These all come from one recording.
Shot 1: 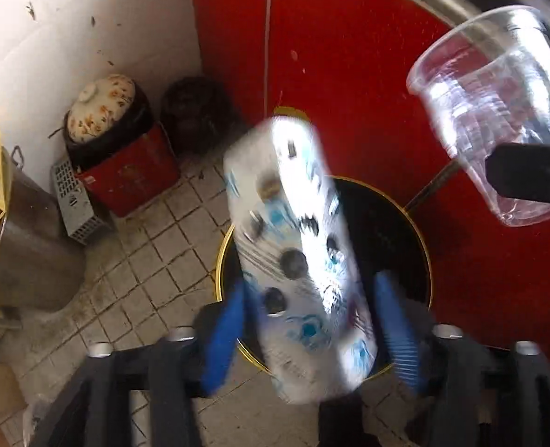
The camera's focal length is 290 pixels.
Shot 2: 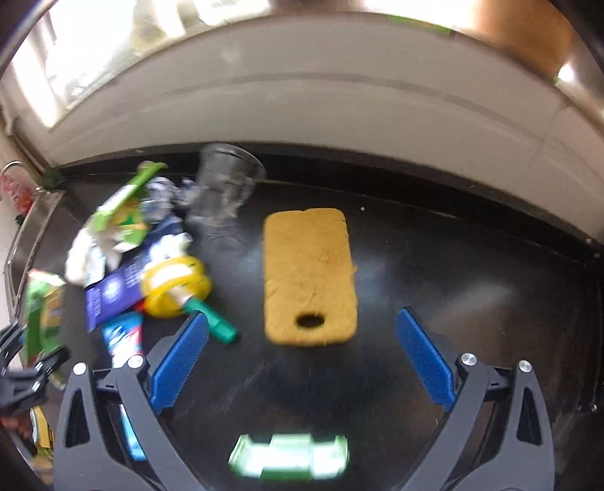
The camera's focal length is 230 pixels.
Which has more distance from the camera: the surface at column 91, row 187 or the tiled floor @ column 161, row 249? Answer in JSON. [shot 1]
{"estimate": "tiled floor @ column 161, row 249"}

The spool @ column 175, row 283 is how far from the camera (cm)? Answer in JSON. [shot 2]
{"estimate_cm": 15.1}

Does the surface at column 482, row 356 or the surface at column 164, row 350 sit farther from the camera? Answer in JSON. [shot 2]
{"estimate": "surface at column 482, row 356"}

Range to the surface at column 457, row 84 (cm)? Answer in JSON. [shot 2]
{"estimate_cm": 10.3}

